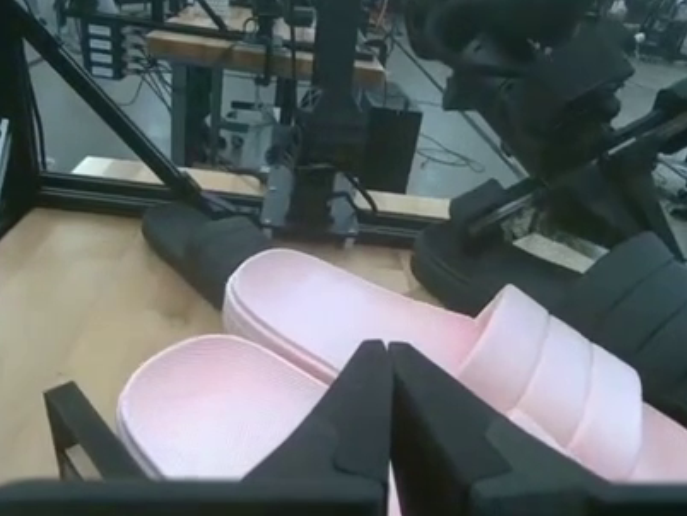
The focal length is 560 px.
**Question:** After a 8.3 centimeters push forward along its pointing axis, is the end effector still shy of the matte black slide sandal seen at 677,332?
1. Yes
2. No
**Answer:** 1. Yes

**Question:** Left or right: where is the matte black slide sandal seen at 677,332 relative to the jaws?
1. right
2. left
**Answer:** 1. right

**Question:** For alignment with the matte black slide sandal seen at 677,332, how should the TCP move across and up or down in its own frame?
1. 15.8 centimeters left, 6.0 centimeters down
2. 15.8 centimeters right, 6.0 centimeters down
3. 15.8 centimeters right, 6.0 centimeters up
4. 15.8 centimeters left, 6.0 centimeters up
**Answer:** 2. 15.8 centimeters right, 6.0 centimeters down

